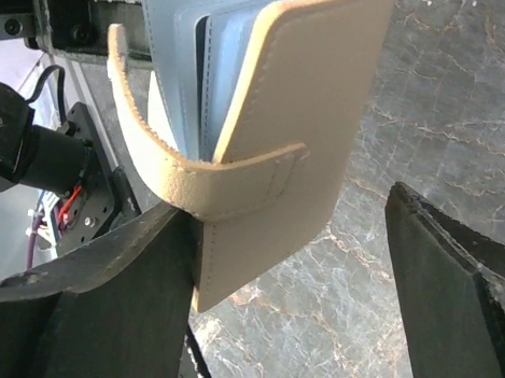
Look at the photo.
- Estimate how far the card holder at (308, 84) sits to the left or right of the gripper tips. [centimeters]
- Roughly 0.4 centimeters right.
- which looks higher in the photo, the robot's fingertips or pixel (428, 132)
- Pixel (428, 132) is higher in the photo.
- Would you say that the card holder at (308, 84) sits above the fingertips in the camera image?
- Yes.
